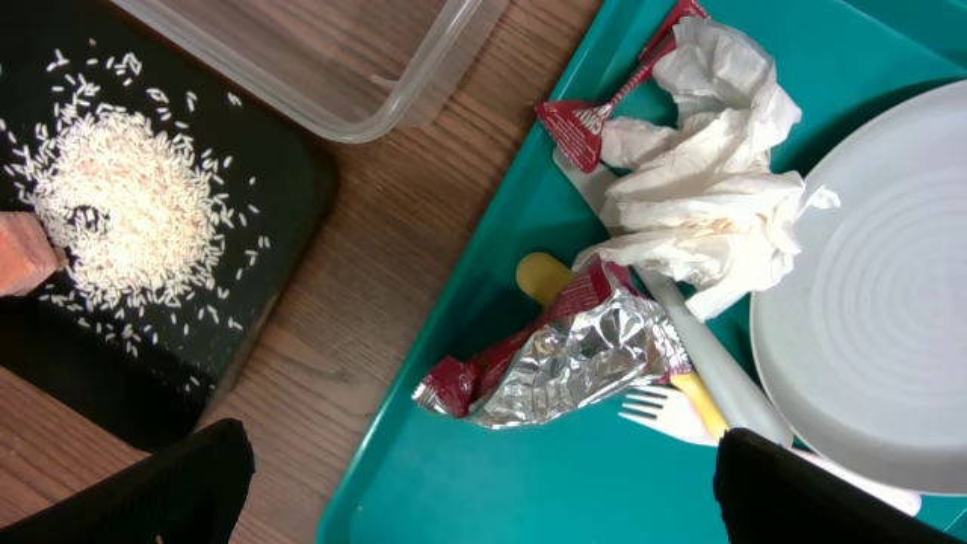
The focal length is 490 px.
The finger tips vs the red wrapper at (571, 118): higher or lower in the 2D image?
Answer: Lower.
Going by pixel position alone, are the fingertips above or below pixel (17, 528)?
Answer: Above.
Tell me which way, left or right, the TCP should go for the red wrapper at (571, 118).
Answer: Right.
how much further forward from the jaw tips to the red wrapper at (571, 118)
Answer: 0.143 meters.
